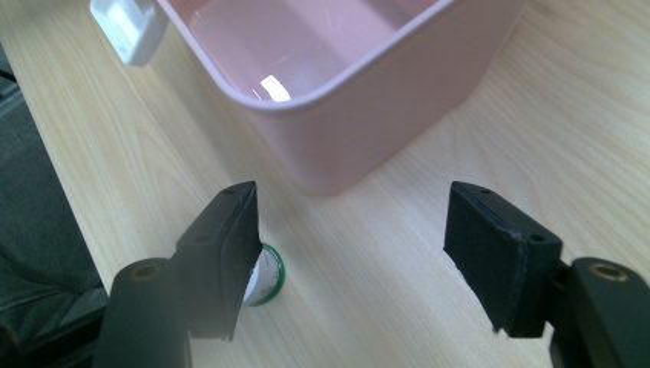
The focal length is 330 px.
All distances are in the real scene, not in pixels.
1. I'd like to know the distance between the spot at (89, 161) and the spot at (94, 304). Roughly is fine. Spell it out.
Six inches
2. In terms of depth, which comes first from the camera: the spot at (620, 66) or the spot at (89, 161)?
The spot at (620, 66)
3. Could you estimate how far the spot at (94, 304) is from the camera? Roughly is fine. Spell it out.
Thirteen inches
4. I'd like the distance from the camera to the spot at (443, 175). Roughly is fine. Spell it out.
Nine inches
5. Guess how far the spot at (630, 49) is from the lens. Roughly is fine. Spell it out.
Nine inches
6. Depth estimate for the spot at (532, 28), please. Roughly is fine. Spell it out.
Nine inches
7. Camera distance of the spot at (57, 264)? Roughly is fine. Spell it out.
Thirteen inches
8. Please estimate how far the spot at (532, 28) lies from the spot at (57, 264). Roughly is fine. Spell it out.
Nineteen inches
